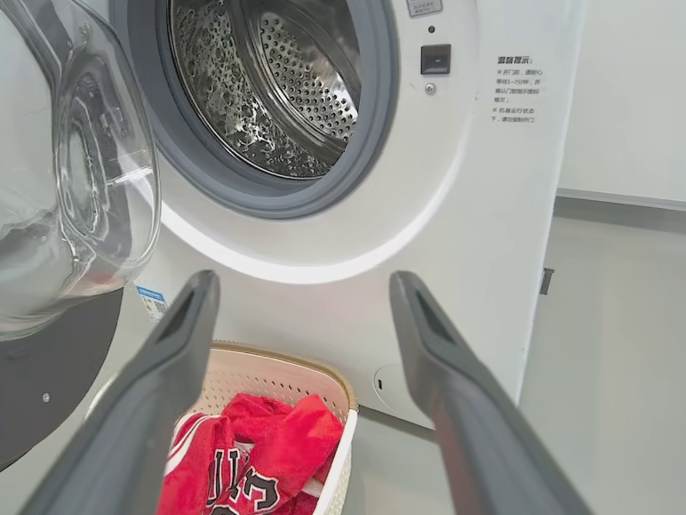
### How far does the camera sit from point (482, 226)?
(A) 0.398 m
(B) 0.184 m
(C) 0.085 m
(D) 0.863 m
A

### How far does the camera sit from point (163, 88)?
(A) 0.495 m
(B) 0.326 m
A

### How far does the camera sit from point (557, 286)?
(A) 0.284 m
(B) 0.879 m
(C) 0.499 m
B

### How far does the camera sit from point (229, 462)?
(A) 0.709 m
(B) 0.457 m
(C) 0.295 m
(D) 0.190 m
B

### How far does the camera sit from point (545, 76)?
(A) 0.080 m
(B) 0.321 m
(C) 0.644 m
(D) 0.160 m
B

